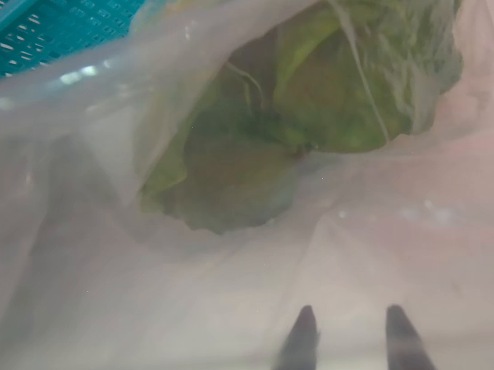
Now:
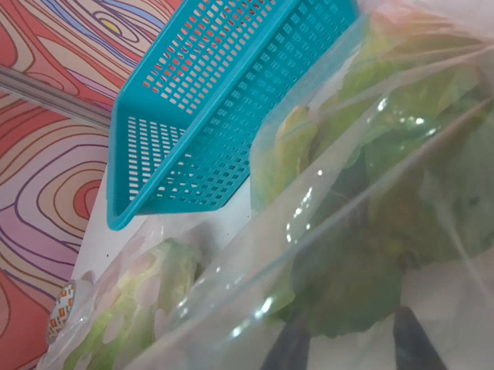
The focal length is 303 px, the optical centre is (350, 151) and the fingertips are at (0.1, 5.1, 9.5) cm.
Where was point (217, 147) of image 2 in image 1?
[81, 20]
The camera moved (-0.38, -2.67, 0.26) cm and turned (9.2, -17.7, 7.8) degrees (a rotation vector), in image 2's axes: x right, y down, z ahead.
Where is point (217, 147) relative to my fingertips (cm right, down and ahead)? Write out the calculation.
Match in image 1: (81, 20)
Lens distortion: small, but non-square pixels can throw off triangulation
Depth by eye ≈ 30.8 cm
Right of the camera ≈ -13.4 cm
Down from the camera ≈ -0.3 cm
From the fingertips = (right, down, depth) − fingertips = (-13.4, -0.3, 30.8) − (0.1, 5.1, 9.5) = (-13.5, -5.4, 21.3) cm
Between the fingers? no
